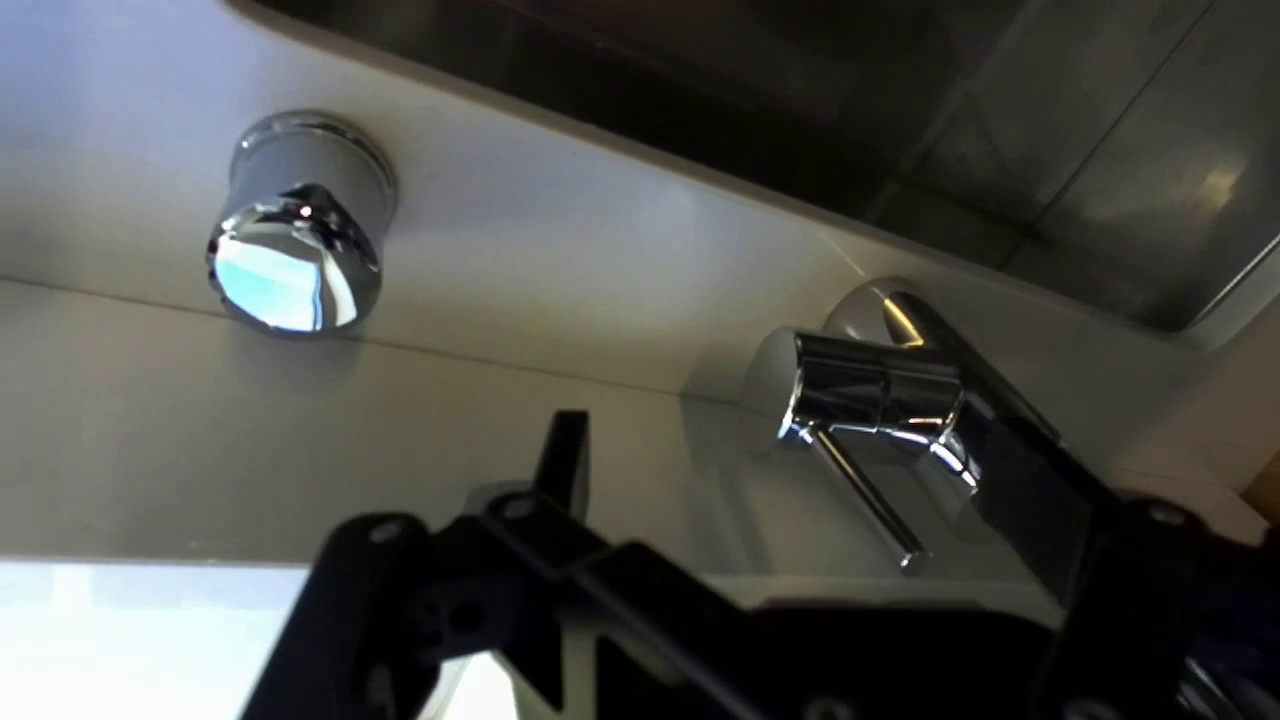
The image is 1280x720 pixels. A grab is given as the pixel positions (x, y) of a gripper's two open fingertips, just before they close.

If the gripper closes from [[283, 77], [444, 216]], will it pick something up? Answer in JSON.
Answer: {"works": false, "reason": "slips"}

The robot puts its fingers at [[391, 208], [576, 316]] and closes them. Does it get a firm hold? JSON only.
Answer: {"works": false, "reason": "finger_hits_object"}

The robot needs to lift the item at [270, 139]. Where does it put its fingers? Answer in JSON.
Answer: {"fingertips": [[171, 199], [417, 237]]}

